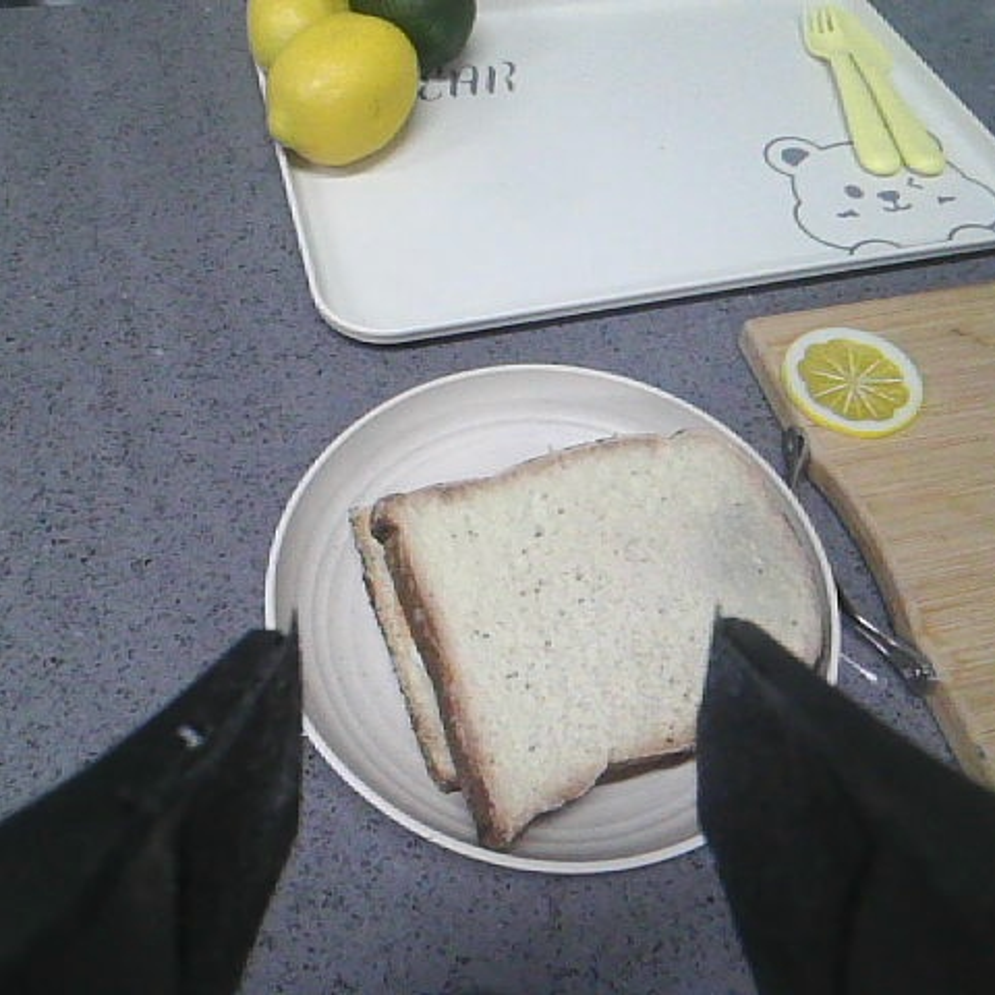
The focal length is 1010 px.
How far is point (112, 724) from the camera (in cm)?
34.1
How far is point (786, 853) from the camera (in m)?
0.092
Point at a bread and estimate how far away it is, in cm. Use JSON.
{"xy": [562, 581], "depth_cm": 33.1}
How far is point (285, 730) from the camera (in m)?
0.105
